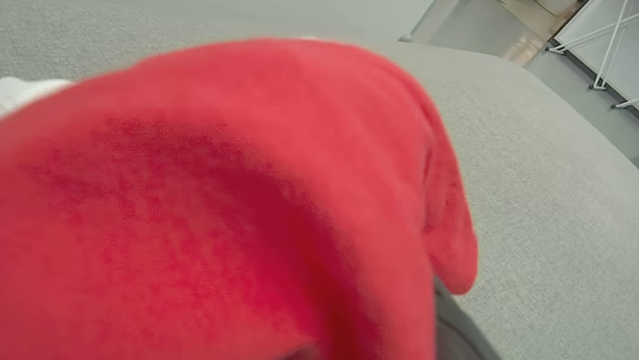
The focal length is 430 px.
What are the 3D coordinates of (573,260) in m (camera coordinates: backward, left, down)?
(-0.406, -0.226, 0.072)

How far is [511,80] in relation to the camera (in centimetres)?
74.6

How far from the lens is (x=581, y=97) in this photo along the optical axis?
120.32 inches

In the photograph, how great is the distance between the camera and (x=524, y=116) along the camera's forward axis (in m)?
0.628

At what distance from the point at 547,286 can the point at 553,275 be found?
21 millimetres

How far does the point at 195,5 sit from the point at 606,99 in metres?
3.516

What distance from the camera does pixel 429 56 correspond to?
61.8 cm

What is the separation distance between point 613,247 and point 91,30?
53.0cm

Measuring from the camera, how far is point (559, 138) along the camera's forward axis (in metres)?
0.643

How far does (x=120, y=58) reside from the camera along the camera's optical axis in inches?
10.71

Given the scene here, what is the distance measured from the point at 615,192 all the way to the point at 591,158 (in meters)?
0.066

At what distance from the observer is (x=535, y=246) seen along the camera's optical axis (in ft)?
1.258

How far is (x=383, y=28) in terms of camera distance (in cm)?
104.3

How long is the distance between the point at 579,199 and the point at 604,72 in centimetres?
345.9

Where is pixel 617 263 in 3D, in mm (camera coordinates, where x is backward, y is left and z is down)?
(-455, -296, 84)

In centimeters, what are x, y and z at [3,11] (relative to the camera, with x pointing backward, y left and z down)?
(-25.6, 20.1, -10.9)

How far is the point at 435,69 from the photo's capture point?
1.902 feet
